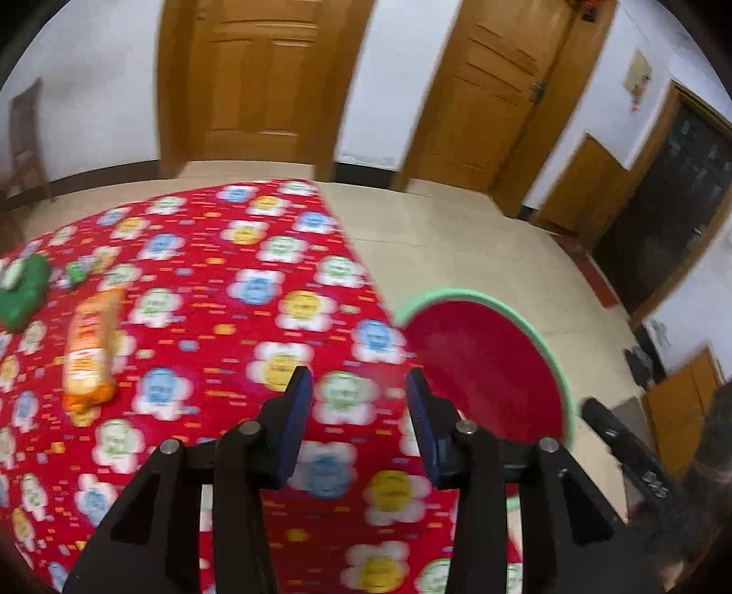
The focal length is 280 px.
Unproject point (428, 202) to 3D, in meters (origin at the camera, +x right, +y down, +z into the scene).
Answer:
(0.383, -0.589, 1.549)

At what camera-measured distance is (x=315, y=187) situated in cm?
33.1

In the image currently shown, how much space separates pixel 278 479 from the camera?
63 mm

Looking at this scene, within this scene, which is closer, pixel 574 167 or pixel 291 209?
pixel 291 209

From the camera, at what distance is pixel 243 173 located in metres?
1.32

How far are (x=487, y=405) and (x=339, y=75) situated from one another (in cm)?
134.1

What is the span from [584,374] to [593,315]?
580 millimetres

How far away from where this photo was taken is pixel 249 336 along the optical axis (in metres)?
0.19

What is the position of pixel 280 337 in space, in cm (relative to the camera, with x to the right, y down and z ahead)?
(-5.8, 2.5, 19.1)

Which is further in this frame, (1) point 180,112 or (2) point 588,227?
(2) point 588,227

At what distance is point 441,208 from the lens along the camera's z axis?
5.043ft

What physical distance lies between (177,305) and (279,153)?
153.5 cm

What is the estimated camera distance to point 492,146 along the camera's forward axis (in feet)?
5.11

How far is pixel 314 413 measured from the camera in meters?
0.16

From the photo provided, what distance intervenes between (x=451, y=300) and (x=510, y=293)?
110.1 cm

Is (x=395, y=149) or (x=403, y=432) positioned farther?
(x=395, y=149)

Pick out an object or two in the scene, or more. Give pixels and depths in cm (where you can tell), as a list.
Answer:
- bin [496, 365]: 35.5 cm
- green bag [25, 293]
- orange snack packet [89, 347]
- table [220, 274]: 21.3 cm

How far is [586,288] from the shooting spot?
5.024ft
